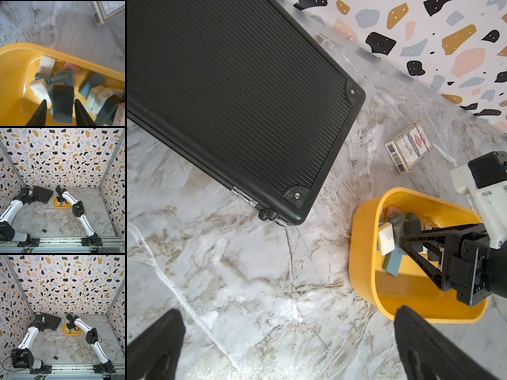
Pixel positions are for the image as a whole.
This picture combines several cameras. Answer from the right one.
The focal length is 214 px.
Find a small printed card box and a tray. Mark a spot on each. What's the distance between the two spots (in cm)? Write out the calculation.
Small printed card box: pixel (409, 145), depth: about 37.7 cm
Tray: pixel (363, 263), depth: about 27.9 cm
Gap across the image: about 20.1 cm
Depth gap = 37.7 - 27.9 = 9.8 cm
Total distance = sqrt(gap across the image^2 + depth gap^2) = sqrt(20.1^2 + 9.8^2) = 22.4 cm
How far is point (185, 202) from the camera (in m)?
0.251
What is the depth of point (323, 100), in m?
0.266
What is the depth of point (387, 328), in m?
0.339
